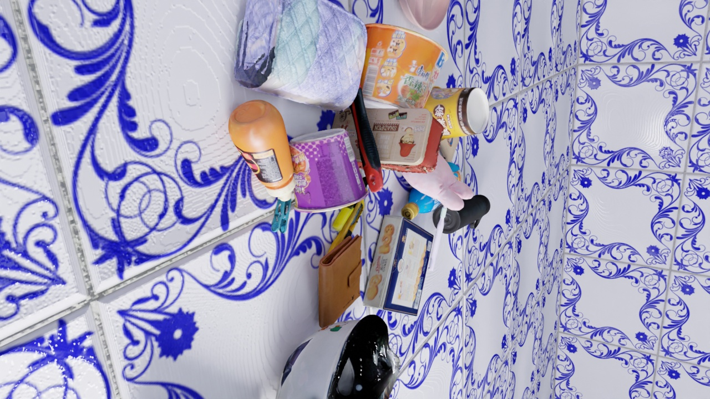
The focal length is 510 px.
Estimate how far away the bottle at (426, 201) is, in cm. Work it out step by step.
Opposite edges: (401, 214), (460, 171)
Physical size parallel to the image plane ≈ 15.5 cm
Size in pixels = √((460 - 401)² + (214 - 171)²) = 73 px
Depth = focal length × physical size / size in pixels = 510 × 15.5 / 73 = 108.3 cm
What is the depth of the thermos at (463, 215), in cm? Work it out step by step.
Opposite edges: (433, 222), (490, 205)
Physical size parallel to the image plane ≈ 14.9 cm
Size in pixels = √((490 - 433)² + (222 - 205)²) = 59 px
Depth = focal length × physical size / size in pixels = 510 × 14.9 / 59 = 128.8 cm
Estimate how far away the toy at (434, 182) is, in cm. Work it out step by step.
Opposite edges: (402, 173), (474, 194)
Physical size parallel to the image plane ≈ 14.9 cm
Size in pixels = √((474 - 402)² + (194 - 173)²) = 75 px
Depth = focal length × physical size / size in pixels = 510 × 14.9 / 75 = 101.3 cm
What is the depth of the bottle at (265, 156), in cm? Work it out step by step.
Opposite edges: (259, 99), (283, 201)
Physical size parallel to the image plane ≈ 13.4 cm
Size in pixels = √((283 - 259)² + (201 - 99)²) = 105 px
Depth = focal length × physical size / size in pixels = 510 × 13.4 / 105 = 65.1 cm
